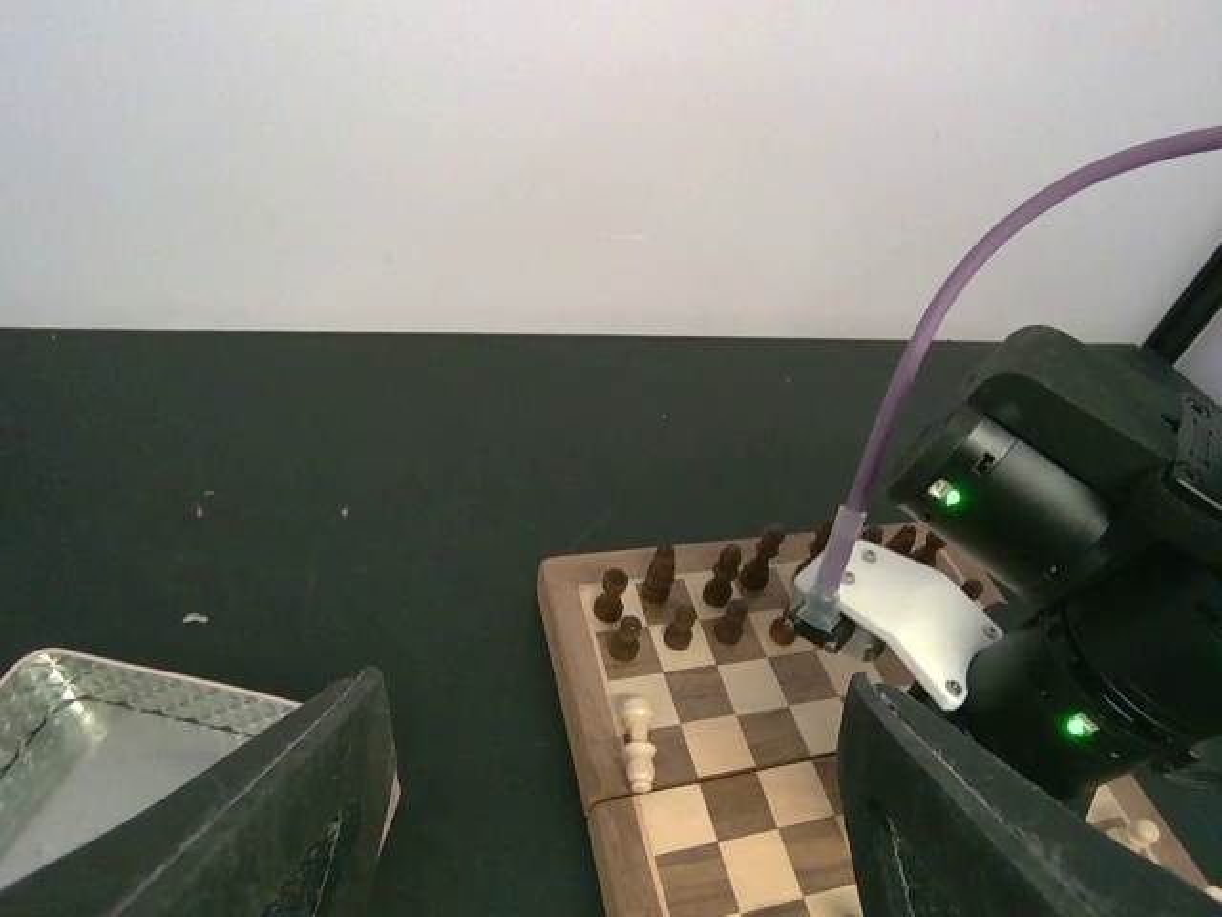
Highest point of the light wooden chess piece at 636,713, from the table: 38 mm
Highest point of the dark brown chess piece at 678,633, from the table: 48 mm
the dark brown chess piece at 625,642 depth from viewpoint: 393 mm
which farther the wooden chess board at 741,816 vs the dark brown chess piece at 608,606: The dark brown chess piece
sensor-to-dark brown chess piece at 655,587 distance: 421 mm
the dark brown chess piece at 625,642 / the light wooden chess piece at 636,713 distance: 40 mm
